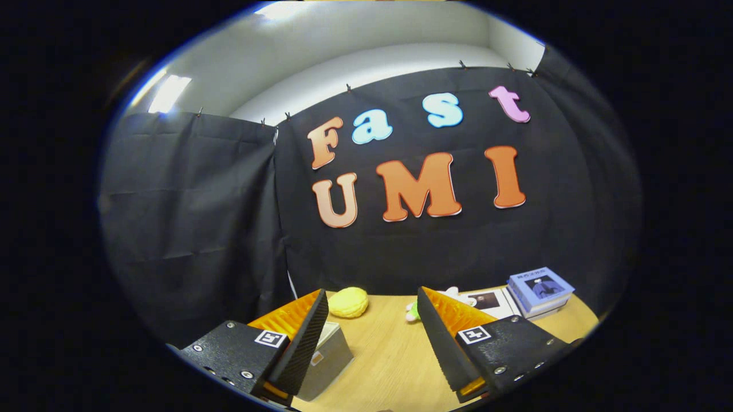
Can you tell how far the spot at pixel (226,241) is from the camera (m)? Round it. 0.77
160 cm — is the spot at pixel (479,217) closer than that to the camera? Yes.
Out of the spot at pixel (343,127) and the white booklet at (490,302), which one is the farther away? spot at pixel (343,127)
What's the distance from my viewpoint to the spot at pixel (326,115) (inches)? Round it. 42
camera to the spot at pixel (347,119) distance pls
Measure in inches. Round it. 39
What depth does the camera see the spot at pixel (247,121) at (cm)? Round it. 105
